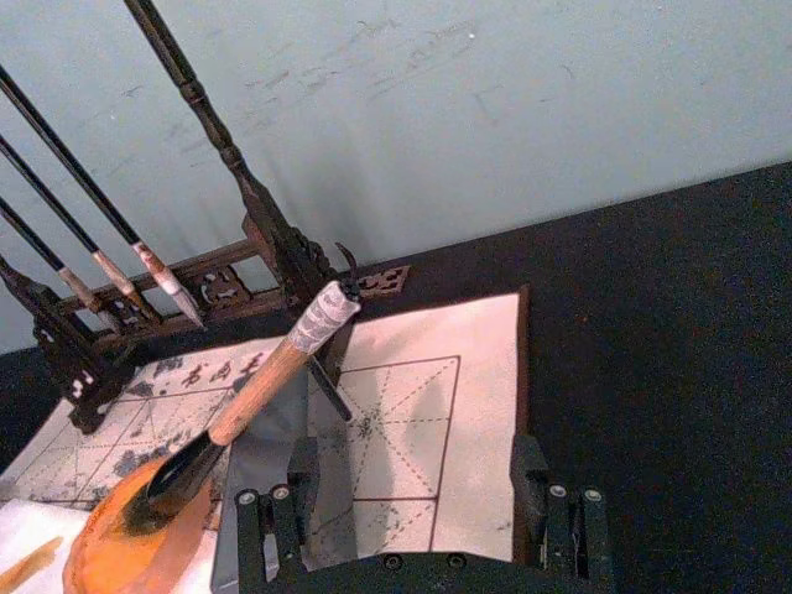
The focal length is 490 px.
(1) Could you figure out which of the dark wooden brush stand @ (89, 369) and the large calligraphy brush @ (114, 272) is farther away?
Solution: The dark wooden brush stand
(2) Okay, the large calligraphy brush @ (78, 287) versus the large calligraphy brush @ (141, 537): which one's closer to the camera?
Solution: The large calligraphy brush @ (141, 537)
